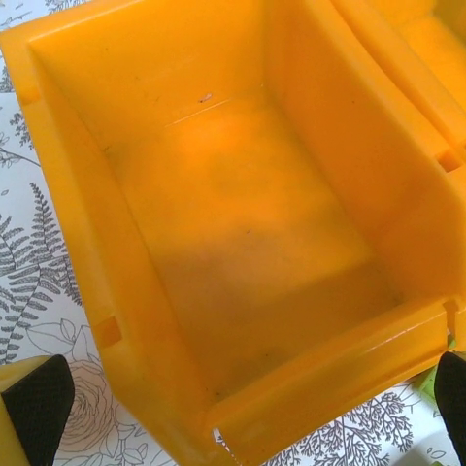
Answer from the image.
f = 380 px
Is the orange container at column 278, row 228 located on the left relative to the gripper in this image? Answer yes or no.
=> No.
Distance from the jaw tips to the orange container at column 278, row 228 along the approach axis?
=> ~10.5 cm.
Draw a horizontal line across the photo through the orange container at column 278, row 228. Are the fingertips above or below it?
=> Below.
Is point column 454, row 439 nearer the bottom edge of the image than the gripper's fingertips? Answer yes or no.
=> Yes.
